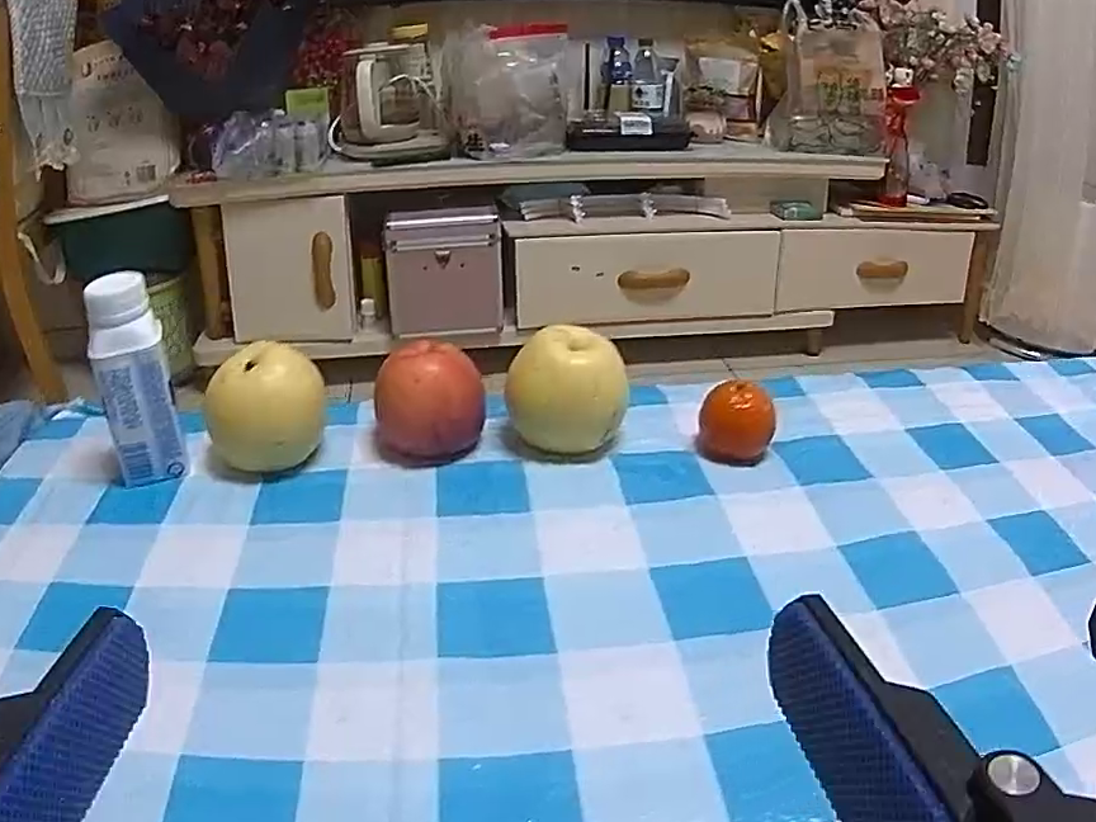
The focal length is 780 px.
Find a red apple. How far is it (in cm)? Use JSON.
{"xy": [428, 404], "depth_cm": 47.5}
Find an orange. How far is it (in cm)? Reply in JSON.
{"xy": [736, 423], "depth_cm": 46.4}
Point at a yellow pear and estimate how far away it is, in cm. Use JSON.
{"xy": [267, 406], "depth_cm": 46.8}
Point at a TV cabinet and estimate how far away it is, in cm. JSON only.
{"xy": [571, 239], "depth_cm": 144.4}
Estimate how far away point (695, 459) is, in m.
0.48
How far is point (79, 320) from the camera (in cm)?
167.1
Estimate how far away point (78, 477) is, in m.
0.50
